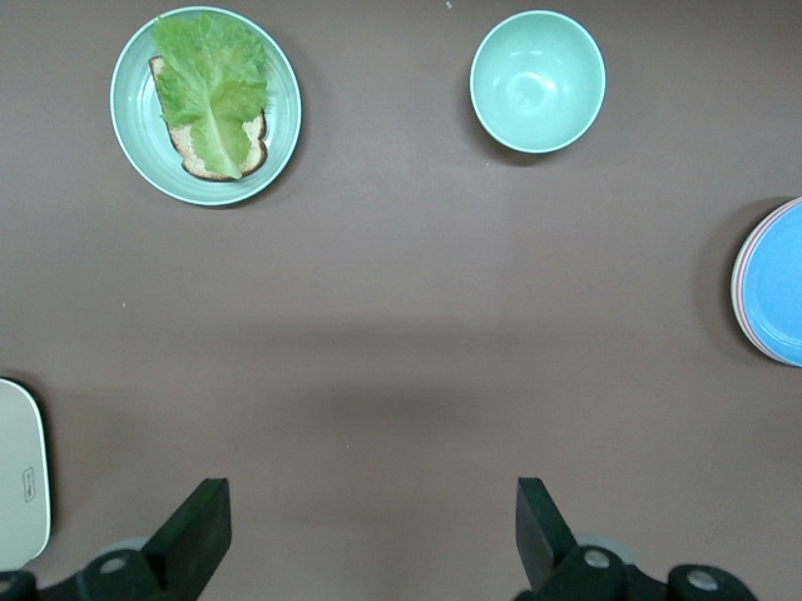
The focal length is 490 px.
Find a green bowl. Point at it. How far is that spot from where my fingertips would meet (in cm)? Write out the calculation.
Where the fingertips would meet: pixel (374, 489), depth: about 16.4 cm
Green bowl: pixel (539, 80), depth: about 51.4 cm
Ahead = object depth - fingertip depth = 51.4 - 16.4 = 35.0 cm
Right of the fingertips: about 15.3 cm
Down from the fingertips: about -30.2 cm
Distance = sqrt(ahead^2 + right^2 + down^2) = sqrt(35.0^2 + 15.3^2 + (-30.2)^2) = 48.7 cm
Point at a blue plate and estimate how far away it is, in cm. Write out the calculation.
Location: (772, 266)
Edges: (770, 224), (770, 354)
Apparent size = 354 - 224 = 130 px
True size: about 14.6 cm
Distance = focal length * true size / apparent size = 490 * 14.6 / 130 = 55.0 cm
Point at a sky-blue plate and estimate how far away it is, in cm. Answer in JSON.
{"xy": [140, 130], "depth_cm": 52.2}
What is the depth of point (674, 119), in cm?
53.5
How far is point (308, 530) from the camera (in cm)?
60.3
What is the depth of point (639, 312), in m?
0.566
